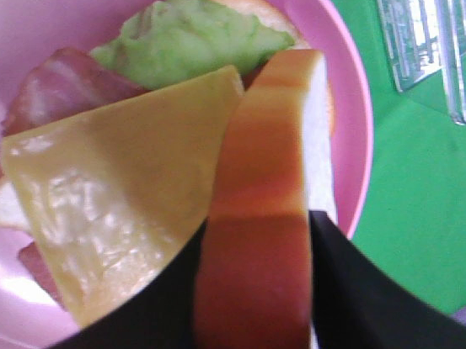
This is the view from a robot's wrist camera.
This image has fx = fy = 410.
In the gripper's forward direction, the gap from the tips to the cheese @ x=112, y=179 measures 0.027 m.
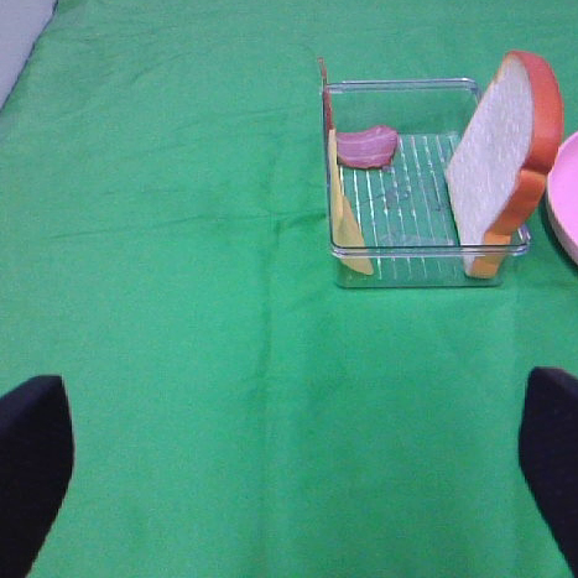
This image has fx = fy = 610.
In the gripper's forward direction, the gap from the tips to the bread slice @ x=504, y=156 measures 0.290 m.
